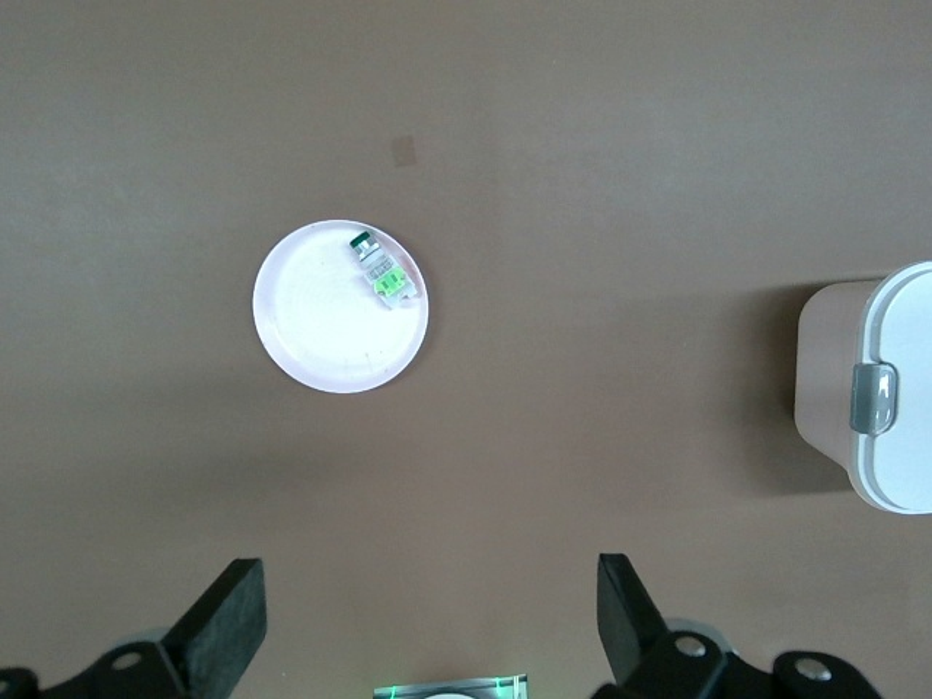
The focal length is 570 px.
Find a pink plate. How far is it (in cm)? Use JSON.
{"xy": [306, 328], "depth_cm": 61.7}
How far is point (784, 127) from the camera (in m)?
0.61
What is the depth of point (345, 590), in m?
0.68
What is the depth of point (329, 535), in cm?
66.3
